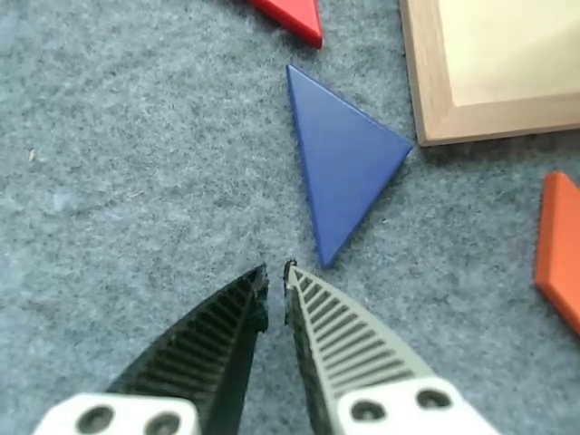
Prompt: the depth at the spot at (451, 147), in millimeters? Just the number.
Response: 134

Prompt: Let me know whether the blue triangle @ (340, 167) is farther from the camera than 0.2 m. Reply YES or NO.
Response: NO

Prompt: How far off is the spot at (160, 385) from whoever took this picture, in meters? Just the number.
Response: 0.081

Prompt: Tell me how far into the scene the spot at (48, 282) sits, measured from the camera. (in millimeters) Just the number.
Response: 136

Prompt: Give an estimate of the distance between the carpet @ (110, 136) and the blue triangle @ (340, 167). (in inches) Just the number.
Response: 3.1

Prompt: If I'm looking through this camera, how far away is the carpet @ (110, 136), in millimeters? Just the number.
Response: 139

